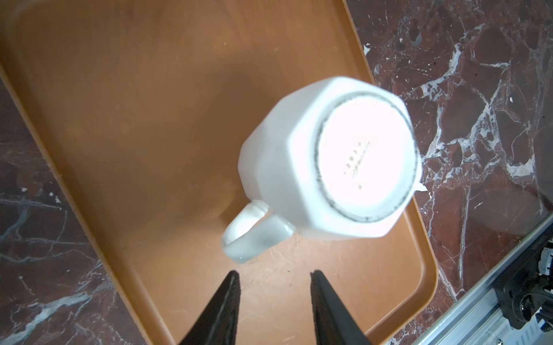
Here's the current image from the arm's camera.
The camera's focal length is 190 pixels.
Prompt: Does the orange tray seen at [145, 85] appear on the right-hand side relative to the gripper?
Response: No

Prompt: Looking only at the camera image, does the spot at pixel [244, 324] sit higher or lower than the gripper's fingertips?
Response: In the camera image, the spot at pixel [244, 324] appears lower than the gripper's fingertips.

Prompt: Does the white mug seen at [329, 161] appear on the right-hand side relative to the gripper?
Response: Yes

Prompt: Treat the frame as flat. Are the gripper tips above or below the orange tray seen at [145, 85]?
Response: In the frame, the gripper tips are below the orange tray seen at [145, 85].

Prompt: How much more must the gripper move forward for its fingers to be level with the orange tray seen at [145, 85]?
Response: The approach-axis offset between the TCP and the orange tray seen at [145, 85] is 4.2 inches.

